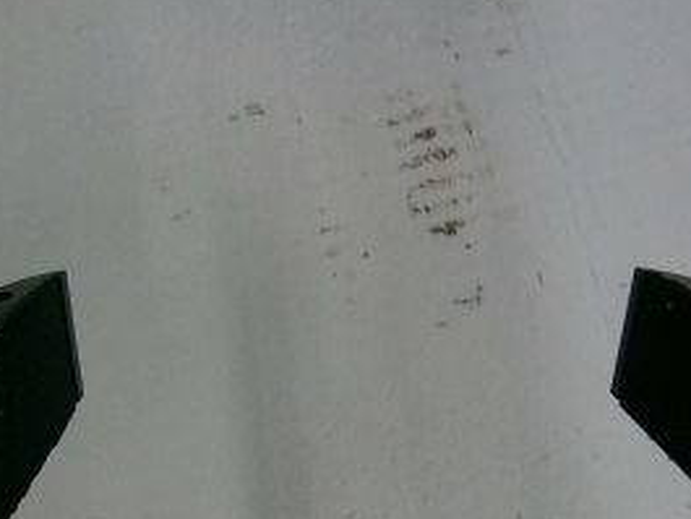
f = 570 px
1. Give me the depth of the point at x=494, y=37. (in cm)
approximately 28.7 centimeters
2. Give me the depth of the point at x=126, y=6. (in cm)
approximately 25.7 centimeters
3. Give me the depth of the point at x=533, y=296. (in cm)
approximately 26.6 centimeters
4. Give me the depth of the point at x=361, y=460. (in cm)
approximately 23.8 centimeters
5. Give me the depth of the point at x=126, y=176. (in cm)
approximately 24.3 centimeters
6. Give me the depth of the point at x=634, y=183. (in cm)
approximately 28.5 centimeters
